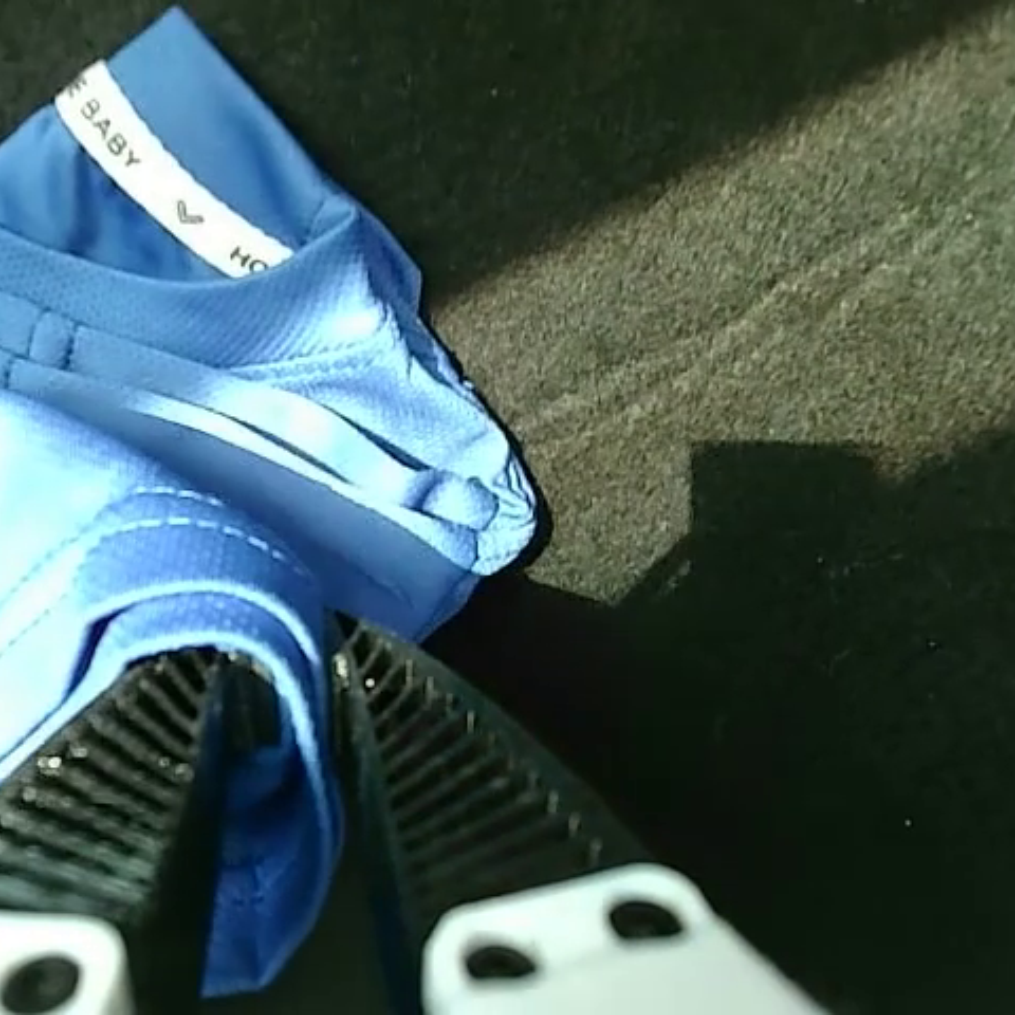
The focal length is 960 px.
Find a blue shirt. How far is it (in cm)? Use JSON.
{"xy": [106, 485], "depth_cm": 14.3}
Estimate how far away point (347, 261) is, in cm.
16.8
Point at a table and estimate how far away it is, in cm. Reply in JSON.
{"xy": [821, 318], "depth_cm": 17.4}
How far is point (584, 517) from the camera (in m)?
0.185
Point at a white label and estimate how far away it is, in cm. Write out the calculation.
Position in the image: (157, 182)
Endpoints: (72, 84), (258, 272)
Span in the image = sqrt((258 - 72)^2 + (272 - 84)^2) = 264 px
Actual span ≈ 4.6 cm
Distance = focal length * actual span / span in the image = 960 * 4.6 / 264 = 16.7 cm
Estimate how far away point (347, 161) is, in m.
0.173
